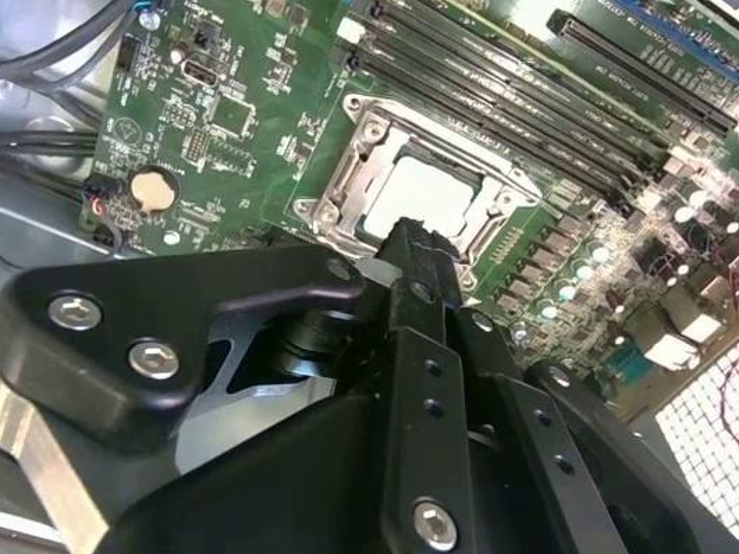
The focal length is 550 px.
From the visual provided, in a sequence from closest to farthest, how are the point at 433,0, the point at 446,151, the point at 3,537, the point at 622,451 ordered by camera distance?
the point at 622,451 < the point at 3,537 < the point at 433,0 < the point at 446,151

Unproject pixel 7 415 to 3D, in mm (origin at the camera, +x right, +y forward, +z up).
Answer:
(-47, 71, -18)

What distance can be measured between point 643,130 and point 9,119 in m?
0.29

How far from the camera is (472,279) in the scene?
0.29 meters

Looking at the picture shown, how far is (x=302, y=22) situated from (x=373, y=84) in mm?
37

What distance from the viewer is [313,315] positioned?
0.10 m

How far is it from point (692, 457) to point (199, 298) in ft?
0.87

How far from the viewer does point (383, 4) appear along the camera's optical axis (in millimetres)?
212

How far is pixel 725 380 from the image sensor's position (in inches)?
9.22

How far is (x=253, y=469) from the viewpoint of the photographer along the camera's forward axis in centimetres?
6.7

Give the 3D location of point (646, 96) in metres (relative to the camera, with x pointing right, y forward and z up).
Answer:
(0.118, 0.233, 0.077)

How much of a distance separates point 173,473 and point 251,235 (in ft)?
0.70

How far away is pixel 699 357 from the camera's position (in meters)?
0.28

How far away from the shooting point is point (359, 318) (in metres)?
0.11

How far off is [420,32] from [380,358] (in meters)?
0.17

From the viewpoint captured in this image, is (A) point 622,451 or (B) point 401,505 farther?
(A) point 622,451

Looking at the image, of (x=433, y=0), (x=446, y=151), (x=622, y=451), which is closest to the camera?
(x=622, y=451)

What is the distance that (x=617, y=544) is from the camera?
0.230 ft

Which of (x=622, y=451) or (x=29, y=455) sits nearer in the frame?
(x=29, y=455)

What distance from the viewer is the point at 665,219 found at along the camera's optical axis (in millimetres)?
265

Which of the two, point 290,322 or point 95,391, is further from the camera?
point 290,322

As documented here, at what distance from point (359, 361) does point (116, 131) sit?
19.9 cm

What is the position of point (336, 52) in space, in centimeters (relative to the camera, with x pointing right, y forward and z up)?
(-1.3, 21.1, 8.6)
